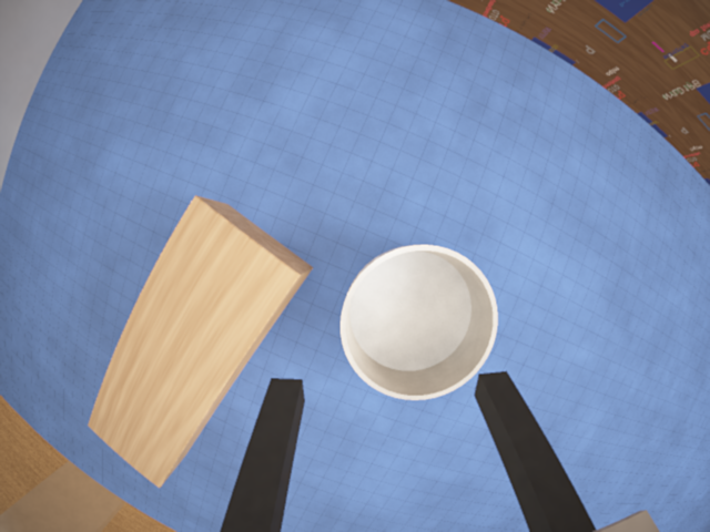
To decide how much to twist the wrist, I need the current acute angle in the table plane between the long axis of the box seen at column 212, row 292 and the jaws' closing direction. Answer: 53°.
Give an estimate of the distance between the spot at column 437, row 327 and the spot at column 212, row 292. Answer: 6.5 inches.
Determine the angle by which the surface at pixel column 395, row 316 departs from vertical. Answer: 90°.
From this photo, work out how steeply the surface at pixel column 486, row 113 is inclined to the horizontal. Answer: 0°.
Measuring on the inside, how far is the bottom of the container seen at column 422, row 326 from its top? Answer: 1.7 inches.
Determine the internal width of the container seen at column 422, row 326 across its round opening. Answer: 3.8 inches.
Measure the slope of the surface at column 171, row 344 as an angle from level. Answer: 0°.
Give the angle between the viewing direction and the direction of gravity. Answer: 4°.
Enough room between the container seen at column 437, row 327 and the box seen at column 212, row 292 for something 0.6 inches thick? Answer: Yes.
